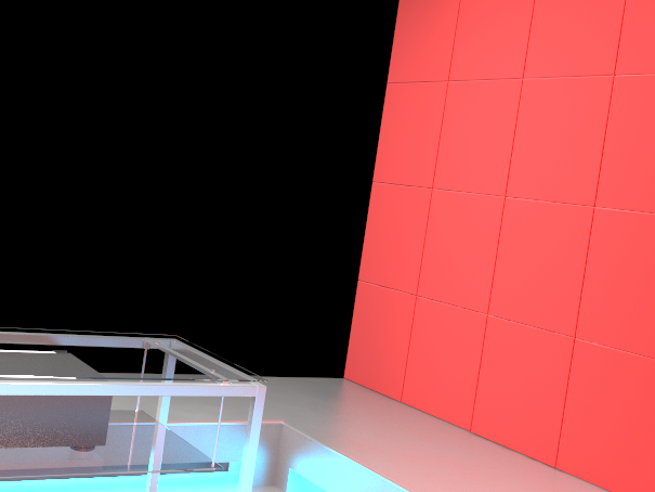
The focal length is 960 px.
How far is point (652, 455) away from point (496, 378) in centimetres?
82

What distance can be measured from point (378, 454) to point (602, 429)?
81cm

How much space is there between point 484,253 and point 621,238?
2.44 feet

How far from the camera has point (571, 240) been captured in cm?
365

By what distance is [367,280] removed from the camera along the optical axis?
4.77m

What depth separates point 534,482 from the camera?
11.1ft

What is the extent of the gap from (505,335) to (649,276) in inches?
29.9

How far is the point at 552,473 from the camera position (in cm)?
354

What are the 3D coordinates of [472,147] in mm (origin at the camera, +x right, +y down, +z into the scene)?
(640, -432, 4191)

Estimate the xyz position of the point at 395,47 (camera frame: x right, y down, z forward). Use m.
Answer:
(0.34, -0.99, 4.76)

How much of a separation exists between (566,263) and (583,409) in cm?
55

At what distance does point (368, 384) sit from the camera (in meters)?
4.68

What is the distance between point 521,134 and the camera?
155 inches

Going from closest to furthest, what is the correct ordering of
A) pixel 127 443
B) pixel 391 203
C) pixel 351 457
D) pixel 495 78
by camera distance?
pixel 127 443, pixel 351 457, pixel 495 78, pixel 391 203

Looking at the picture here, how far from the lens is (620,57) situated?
11.5 feet

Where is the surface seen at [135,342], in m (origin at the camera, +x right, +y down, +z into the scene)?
(-0.50, 0.25, 2.54)

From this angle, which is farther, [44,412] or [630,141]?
[630,141]

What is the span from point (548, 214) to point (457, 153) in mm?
660

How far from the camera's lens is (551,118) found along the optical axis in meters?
3.79

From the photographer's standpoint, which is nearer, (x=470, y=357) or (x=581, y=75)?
(x=581, y=75)

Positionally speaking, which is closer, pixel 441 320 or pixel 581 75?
pixel 581 75

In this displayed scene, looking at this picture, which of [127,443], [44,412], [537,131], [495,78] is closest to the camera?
[44,412]

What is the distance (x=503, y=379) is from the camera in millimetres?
3887
